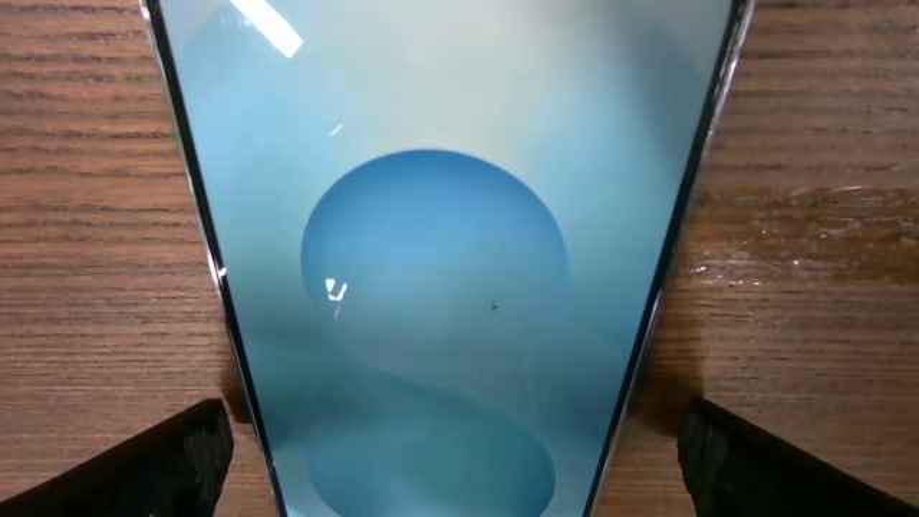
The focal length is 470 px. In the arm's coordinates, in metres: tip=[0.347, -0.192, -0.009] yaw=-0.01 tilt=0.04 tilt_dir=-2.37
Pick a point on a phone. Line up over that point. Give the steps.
Phone: at (445, 145)
Going straight down, the gripper lands at: (455, 424)
Offset right in the picture ≈ -0.002 m
Offset up in the picture ≈ 0.057 m
Picture right, in the arm's axes = (cos(yaw), sin(yaw)) = (cos(-0.01), sin(-0.01)) = (1.000, -0.010)
Picture up, in the arm's axes = (-sin(yaw), cos(yaw)) = (0.010, 1.000)
Move = offset right · picture right + offset up · picture up = -0.002 · (1.000, -0.010) + 0.057 · (0.010, 1.000) = (-0.001, 0.057) m
New position = tip + move = (0.347, -0.192) + (-0.001, 0.057) = (0.346, -0.135) m
Distance to move = √((-0.001)² + 0.057²) = 0.057 m
Lined up before moving (within 0.02 m)? 0.057 ≥ 0.02, so no
